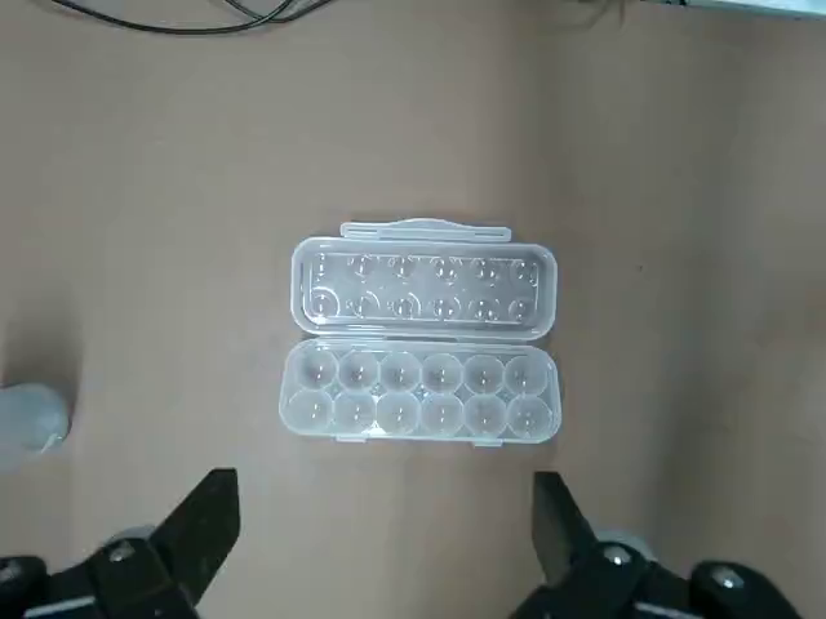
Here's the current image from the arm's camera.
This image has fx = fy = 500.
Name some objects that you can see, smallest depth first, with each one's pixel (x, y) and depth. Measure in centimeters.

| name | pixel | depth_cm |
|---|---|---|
| translucent white bottle | [34, 418] | 56.5 |
| black cable | [261, 19] | 56.9 |
| clear plastic egg container | [343, 388] | 56.9 |
| clear plastic egg container | [412, 277] | 58.6 |

